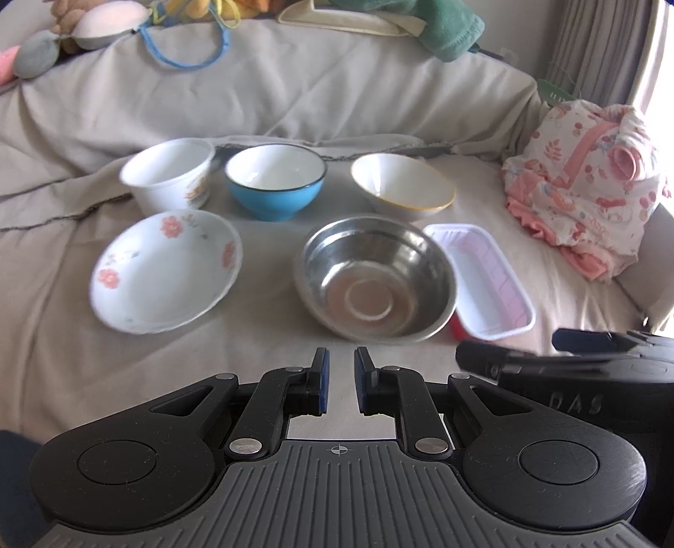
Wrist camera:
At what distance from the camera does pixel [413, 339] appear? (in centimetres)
28.5 centimetres.
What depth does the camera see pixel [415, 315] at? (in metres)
0.354 metres.
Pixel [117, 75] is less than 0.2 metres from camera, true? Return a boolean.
False
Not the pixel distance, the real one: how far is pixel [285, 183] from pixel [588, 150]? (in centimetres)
65.9 centimetres.
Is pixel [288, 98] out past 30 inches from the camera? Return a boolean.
False
